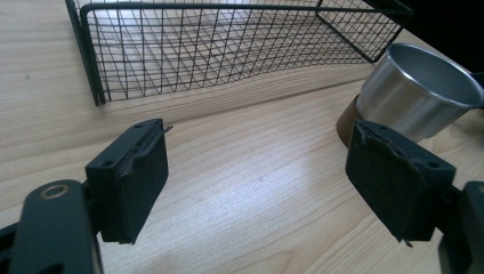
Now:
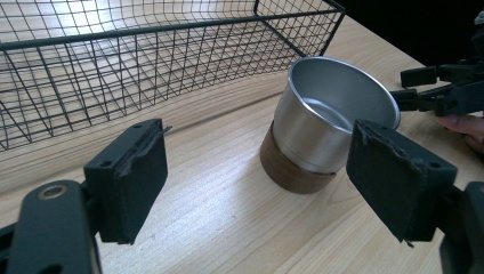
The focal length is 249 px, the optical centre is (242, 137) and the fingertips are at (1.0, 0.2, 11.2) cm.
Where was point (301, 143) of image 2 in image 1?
[391, 110]
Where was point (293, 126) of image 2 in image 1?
[389, 94]
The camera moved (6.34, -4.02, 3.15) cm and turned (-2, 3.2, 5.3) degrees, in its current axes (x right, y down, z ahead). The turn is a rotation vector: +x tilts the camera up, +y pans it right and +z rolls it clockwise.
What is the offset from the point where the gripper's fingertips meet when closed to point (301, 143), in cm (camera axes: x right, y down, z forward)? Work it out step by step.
Match in image 1: (391, 110)
Lens distortion: small
With the camera's turn undone = (391, 110) rotated by (2, -3.2, -5.3) degrees = (370, 89)
Parallax in x = 370 - 301 = 69 px
Pixels from centre = 370 - 242 = 128 px
Depth = (focal length × move right - pixels from centre × move ahead) / parallax = (249 × 6.34 - 128 × 3.15) / 69 = (1578.66 - 403.2) / 69 = 1175.46 / 69 = 17.0 cm
Right of the camera = (x - centre x) × depth / focal length = (301 - 242) × 17.0 / 249 = 4.0 cm
Down from the camera = (y - centre y) × depth / focal length = (143 - 137) × 17.0 / 249 = 0.4 cm
From the fingertips = (right, down, depth) - fingertips = (4.0, 0.4, 17.0) - (1.0, 0.2, 11.2) = (3.0, 0.2, 5.8) cm
Would the fingertips close on that exact spot? no
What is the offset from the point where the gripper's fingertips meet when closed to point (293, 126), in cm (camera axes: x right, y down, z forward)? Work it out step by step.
Match in image 1: (389, 94)
Lens distortion: small
With the camera's turn undone = (389, 94) rotated by (2, -3.2, -5.3) degrees = (367, 74)
Parallax in x = 367 - 293 = 74 px
Pixels from centre = 367 - 242 = 125 px
Depth = (focal length × move right - pixels from centre × move ahead) / parallax = (249 × 6.34 - 125 × 3.15) / 74 = (1578.66 - 393.75) / 74 = 1184.91 / 74 = 16.0 cm
Right of the camera = (x - centre x) × depth / focal length = (293 - 242) × 16.0 / 249 = 3.3 cm
Down from the camera = (y - centre y) × depth / focal length = (126 - 137) × 16.0 / 249 = -0.7 cm
From the fingertips = (right, down, depth) - fingertips = (3.3, -0.7, 16.0) - (1.0, 0.2, 11.2) = (2.3, -0.9, 4.8) cm
Would the fingertips close on that exact spot? no
